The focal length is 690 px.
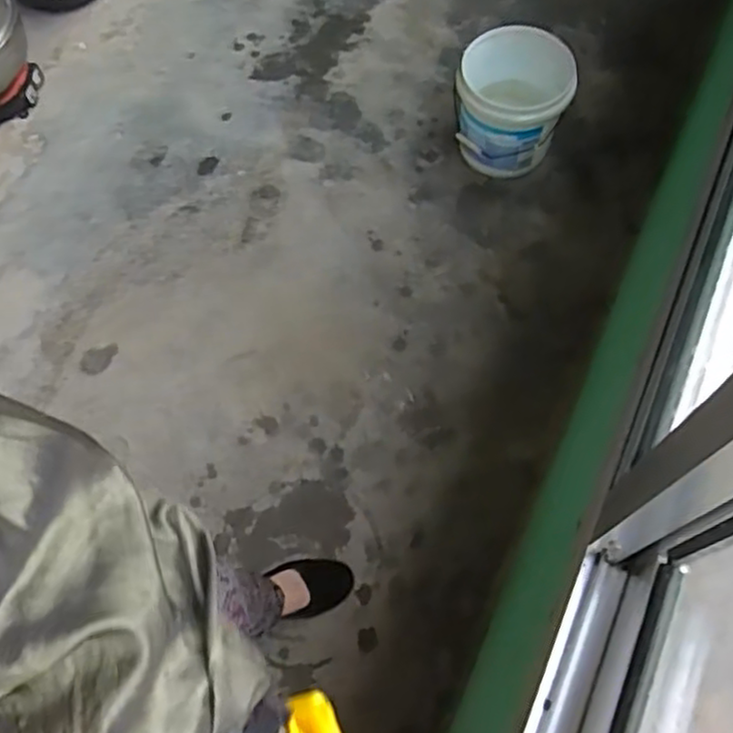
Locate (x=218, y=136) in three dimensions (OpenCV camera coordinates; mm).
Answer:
(-315, -489, 1474)

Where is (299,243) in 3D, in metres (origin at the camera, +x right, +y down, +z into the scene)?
(-0.132, -0.241, 1.359)

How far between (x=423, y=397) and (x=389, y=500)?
0.192 metres

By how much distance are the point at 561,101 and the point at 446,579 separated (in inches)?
33.83

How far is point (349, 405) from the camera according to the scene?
1211 millimetres

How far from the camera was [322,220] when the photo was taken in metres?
1.381

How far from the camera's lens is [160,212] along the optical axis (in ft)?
4.619

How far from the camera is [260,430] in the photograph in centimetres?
120.2

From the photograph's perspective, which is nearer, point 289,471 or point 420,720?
point 420,720

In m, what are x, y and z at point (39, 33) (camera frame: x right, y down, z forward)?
(-0.757, -0.772, 1.603)

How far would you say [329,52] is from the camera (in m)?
1.555

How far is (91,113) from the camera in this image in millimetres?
1521

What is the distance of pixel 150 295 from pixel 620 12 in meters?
1.246

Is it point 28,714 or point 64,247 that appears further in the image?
point 64,247

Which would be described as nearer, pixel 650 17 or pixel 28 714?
pixel 28 714

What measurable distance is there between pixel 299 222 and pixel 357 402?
407mm

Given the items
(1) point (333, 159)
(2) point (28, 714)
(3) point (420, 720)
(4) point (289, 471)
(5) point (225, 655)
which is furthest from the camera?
(1) point (333, 159)

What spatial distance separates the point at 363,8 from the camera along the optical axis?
5.290 feet

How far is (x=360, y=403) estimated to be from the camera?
121.1 cm

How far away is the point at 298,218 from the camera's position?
1384 mm

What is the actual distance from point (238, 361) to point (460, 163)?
60.8 cm

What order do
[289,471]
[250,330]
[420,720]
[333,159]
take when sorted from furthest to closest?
[333,159] > [250,330] > [289,471] > [420,720]

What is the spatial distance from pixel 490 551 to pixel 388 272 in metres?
0.544
